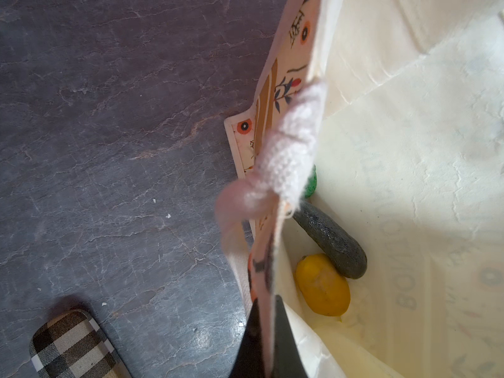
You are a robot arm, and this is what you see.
The camera is separated from the dark green toy cucumber at (339, 246) by 27.3 centimetres.
In reality, the yellow fruit at (323, 285) is 5.7 centimetres wide.
The distance separating the yellow fruit at (323, 285) and the dark green toy cucumber at (339, 246) is roughly 5.3 centimetres.
